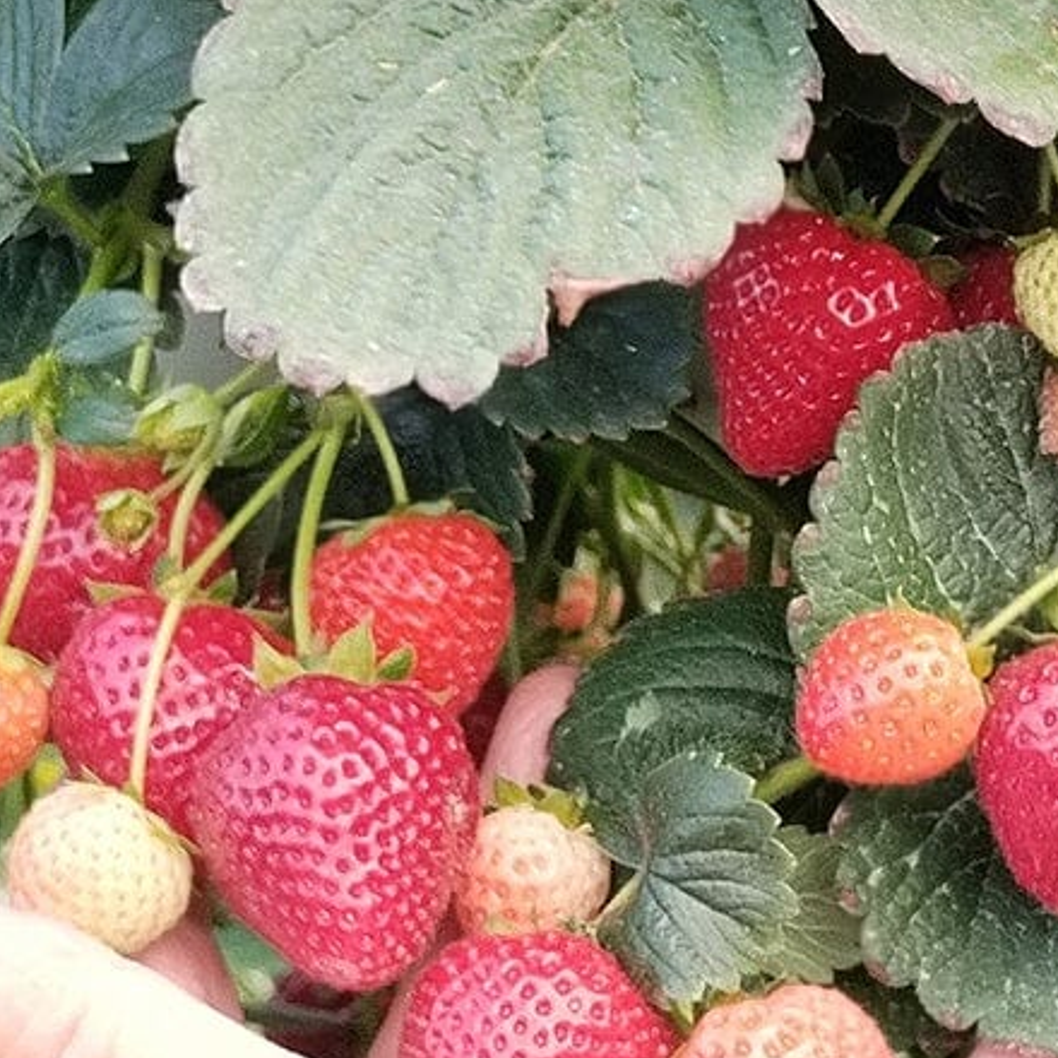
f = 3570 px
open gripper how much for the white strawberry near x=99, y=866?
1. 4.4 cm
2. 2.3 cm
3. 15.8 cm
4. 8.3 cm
2. 2.3 cm
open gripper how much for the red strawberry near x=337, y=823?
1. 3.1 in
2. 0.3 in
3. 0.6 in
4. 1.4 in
4. 1.4 in
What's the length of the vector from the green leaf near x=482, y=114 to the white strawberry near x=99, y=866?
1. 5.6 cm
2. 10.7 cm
2. 10.7 cm
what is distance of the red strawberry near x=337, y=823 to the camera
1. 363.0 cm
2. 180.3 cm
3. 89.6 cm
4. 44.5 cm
4. 44.5 cm
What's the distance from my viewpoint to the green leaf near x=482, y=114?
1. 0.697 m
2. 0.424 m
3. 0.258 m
2. 0.424 m
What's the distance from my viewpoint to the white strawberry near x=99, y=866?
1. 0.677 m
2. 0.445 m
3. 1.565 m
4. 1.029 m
2. 0.445 m
